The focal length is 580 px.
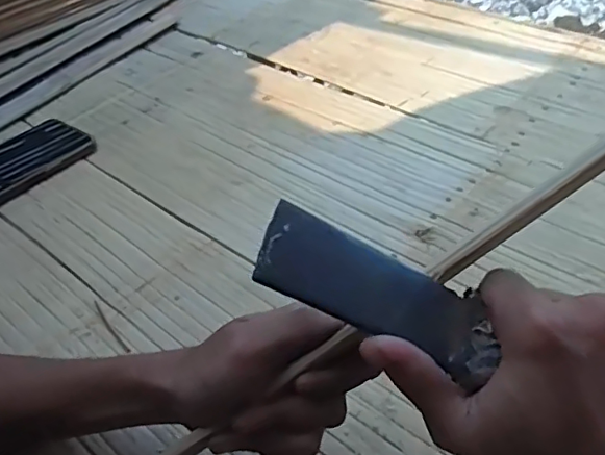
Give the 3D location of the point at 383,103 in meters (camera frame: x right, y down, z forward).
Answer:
(0.092, -0.141, 0.681)

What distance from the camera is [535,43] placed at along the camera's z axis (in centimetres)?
78.1

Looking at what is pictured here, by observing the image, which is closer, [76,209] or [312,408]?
[312,408]

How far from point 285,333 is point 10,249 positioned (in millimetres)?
344

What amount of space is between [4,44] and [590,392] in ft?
2.677

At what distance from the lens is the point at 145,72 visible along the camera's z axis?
0.734 meters

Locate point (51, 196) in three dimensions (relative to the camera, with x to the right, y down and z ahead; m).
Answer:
(-0.244, -0.030, 0.556)

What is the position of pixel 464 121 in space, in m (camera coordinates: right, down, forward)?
(0.172, -0.112, 0.637)

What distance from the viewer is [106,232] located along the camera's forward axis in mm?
517

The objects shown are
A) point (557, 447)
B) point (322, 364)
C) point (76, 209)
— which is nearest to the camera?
point (557, 447)

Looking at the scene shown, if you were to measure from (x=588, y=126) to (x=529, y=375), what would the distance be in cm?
46.9

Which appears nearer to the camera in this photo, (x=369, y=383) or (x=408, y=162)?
(x=369, y=383)

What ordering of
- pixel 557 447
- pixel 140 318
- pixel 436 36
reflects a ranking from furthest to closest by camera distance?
pixel 436 36
pixel 140 318
pixel 557 447

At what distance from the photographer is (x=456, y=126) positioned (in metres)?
0.630

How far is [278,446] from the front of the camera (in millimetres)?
271

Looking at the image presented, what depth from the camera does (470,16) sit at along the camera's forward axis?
83.6 centimetres

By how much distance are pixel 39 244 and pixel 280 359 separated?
1.097 feet

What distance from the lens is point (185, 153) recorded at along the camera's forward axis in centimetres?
60.3

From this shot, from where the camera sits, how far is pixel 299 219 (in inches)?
8.95

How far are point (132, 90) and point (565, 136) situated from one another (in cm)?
48.1

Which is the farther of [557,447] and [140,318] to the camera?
[140,318]

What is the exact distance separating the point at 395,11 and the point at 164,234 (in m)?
0.526

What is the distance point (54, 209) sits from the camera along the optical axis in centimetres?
54.3
